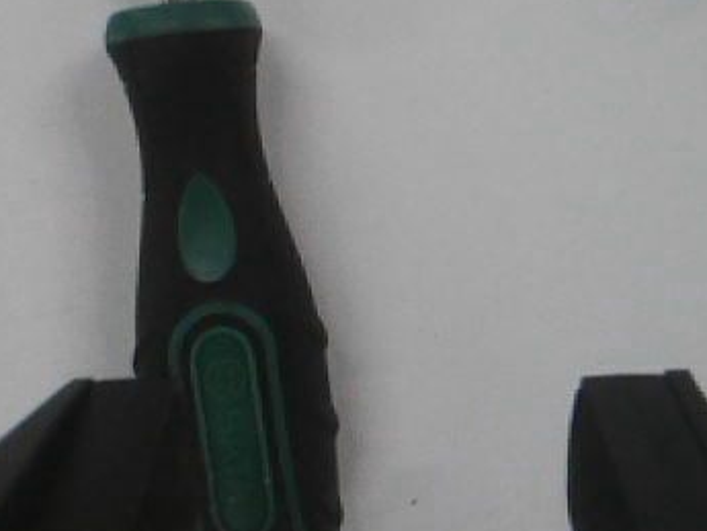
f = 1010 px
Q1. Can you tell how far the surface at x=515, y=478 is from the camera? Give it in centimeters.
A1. 20.2

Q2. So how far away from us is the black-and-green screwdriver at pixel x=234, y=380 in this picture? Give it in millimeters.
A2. 163

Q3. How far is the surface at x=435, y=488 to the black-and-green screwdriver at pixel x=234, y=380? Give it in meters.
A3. 0.057

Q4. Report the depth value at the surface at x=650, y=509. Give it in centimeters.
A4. 8.7

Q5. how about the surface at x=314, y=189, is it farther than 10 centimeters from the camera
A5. Yes.

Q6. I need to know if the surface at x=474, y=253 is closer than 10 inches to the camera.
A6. Yes.

